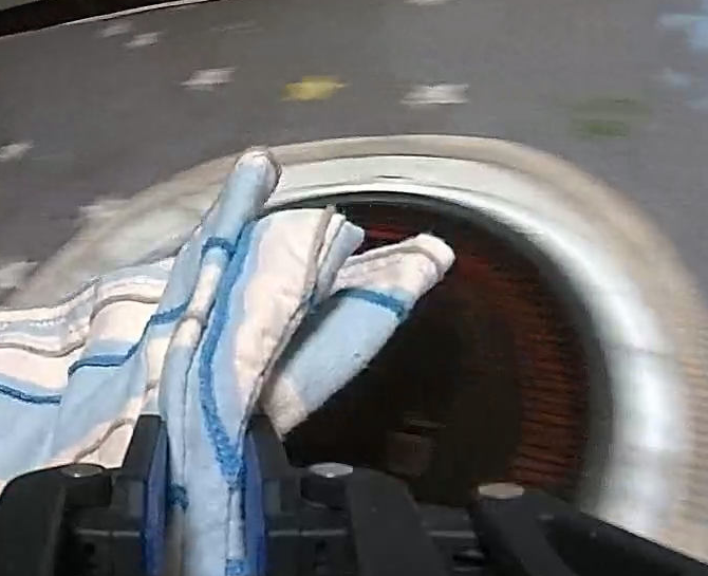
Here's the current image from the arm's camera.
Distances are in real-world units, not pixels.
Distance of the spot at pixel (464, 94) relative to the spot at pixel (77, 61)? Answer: 0.321 m
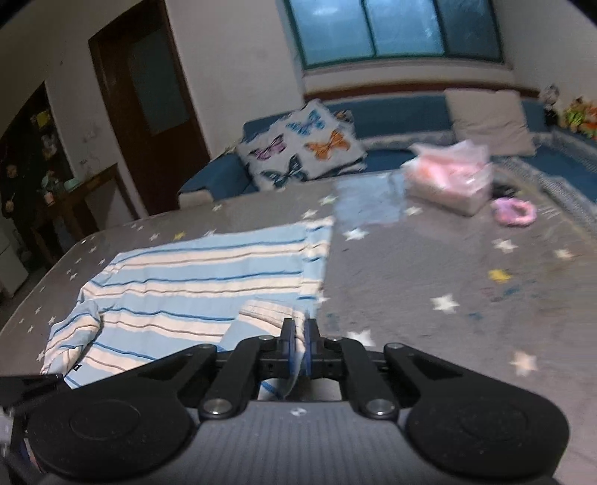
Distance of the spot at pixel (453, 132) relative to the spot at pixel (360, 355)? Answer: 1.862 m
